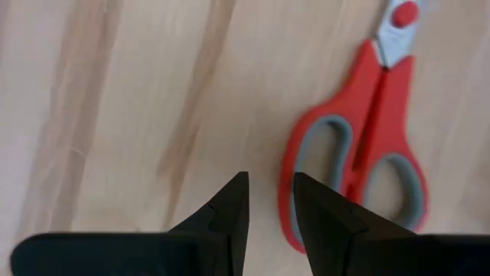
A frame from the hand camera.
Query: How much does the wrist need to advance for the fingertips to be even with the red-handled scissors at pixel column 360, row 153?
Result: Approx. 0.4 inches.
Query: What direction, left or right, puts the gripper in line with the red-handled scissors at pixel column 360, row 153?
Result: Right, judging by the image.
